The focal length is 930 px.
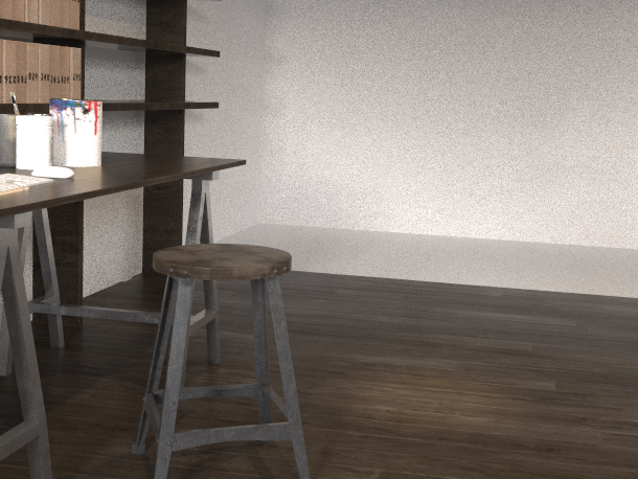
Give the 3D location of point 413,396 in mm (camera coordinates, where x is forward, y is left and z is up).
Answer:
(2792, -285, -471)

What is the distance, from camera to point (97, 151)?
2.65 metres

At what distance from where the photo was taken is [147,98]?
4.36 m

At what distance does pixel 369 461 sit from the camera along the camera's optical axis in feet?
7.54

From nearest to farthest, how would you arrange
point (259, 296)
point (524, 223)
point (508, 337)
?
point (259, 296) < point (508, 337) < point (524, 223)

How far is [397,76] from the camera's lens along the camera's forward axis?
5917 mm

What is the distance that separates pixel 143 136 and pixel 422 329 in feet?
5.53

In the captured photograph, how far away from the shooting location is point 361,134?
6032 mm

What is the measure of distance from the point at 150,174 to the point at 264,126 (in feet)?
12.3

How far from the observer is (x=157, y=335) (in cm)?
224

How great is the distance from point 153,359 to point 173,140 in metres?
2.26

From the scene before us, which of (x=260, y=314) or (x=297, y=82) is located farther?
(x=297, y=82)

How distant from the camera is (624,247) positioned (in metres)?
5.74

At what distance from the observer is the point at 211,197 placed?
17.6 ft

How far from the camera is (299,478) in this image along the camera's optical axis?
2.19 metres

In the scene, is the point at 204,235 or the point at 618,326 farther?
the point at 618,326

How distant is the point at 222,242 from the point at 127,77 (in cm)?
152

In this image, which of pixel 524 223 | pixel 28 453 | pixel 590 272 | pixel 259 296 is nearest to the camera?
pixel 28 453

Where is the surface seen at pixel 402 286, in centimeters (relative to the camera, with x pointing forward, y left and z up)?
(437, -39, -22)

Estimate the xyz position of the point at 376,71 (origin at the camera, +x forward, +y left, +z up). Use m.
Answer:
(5.95, -0.37, 1.09)

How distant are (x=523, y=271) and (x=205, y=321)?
2.41 m

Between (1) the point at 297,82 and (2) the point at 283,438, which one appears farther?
(1) the point at 297,82

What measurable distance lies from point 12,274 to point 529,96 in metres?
4.45
